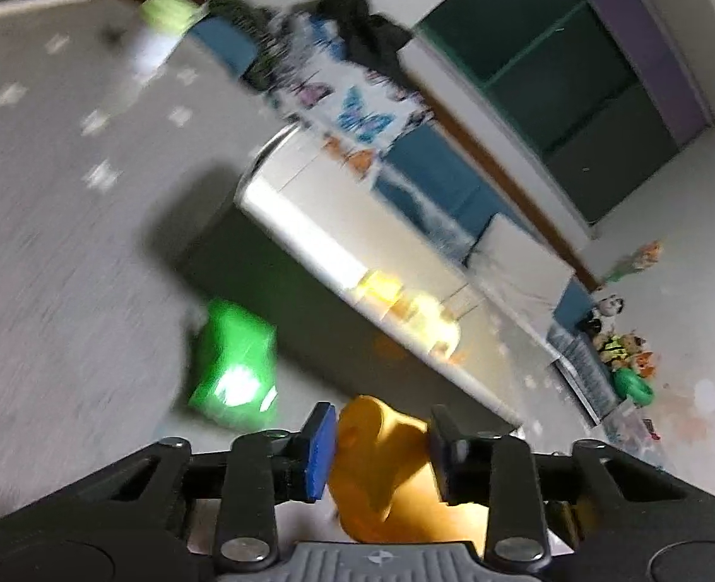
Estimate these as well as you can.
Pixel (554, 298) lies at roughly 234 cm from the camera.
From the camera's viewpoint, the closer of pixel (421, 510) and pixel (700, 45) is pixel (421, 510).
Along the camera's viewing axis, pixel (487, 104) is 252 cm out.
